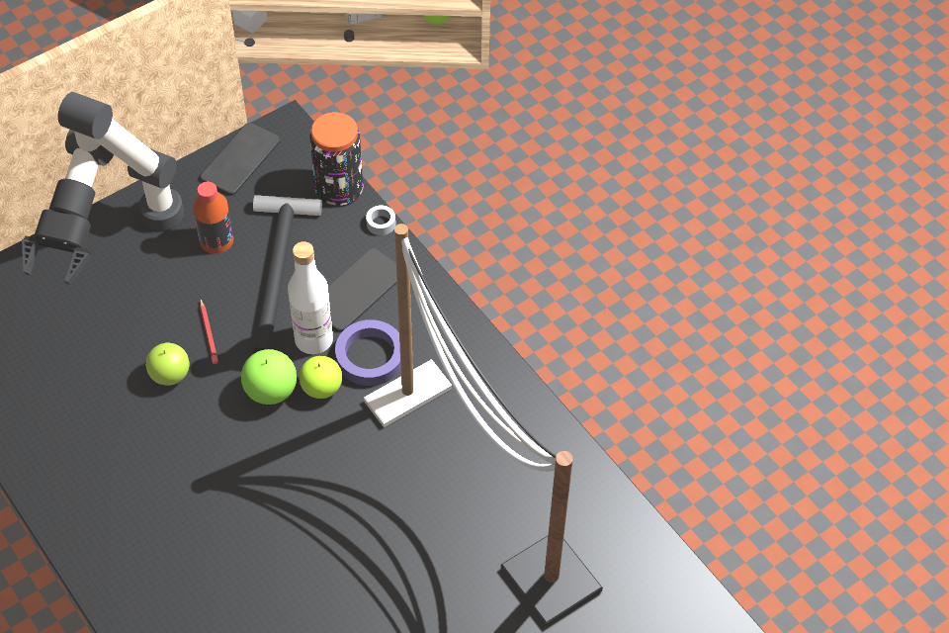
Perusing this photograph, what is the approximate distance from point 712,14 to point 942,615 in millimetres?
1554

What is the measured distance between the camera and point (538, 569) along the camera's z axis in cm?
242.0

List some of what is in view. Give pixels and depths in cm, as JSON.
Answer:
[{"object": "hammer", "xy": [278, 256], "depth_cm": 271.7}]

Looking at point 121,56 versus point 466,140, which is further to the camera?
point 466,140

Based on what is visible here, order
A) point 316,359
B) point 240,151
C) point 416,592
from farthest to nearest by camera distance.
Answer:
point 240,151 → point 316,359 → point 416,592

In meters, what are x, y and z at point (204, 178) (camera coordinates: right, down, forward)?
(-0.451, -0.230, 2.829)

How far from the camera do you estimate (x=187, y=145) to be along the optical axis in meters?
3.217

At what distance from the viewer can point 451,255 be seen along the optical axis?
3564 mm

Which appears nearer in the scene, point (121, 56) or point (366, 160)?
point (121, 56)

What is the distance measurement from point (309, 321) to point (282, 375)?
9.4 cm

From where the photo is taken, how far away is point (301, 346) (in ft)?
8.637

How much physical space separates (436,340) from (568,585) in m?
0.398

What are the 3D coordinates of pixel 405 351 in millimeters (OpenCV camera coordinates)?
(-101, 51, 2483)

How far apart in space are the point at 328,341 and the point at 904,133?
66.86 inches

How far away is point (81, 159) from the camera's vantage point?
2526mm

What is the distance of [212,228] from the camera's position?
269.6cm

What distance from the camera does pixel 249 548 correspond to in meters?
2.450

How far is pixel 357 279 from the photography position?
2714 mm
